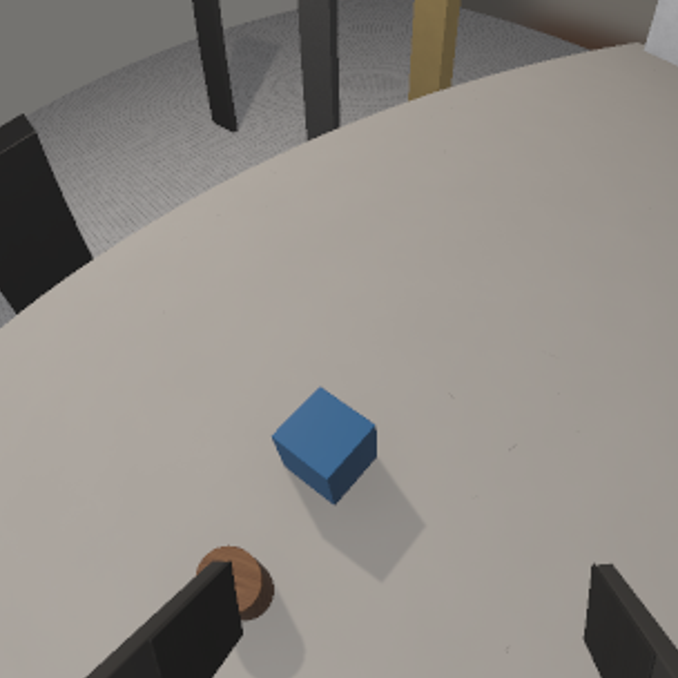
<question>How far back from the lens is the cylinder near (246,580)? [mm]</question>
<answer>231 mm.</answer>
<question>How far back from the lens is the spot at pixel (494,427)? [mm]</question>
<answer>308 mm.</answer>
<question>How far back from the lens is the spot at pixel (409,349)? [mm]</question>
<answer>354 mm.</answer>
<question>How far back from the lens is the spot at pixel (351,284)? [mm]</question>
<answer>400 mm.</answer>
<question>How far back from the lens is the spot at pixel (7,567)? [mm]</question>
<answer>267 mm.</answer>
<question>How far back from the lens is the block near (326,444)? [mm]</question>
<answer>264 mm.</answer>
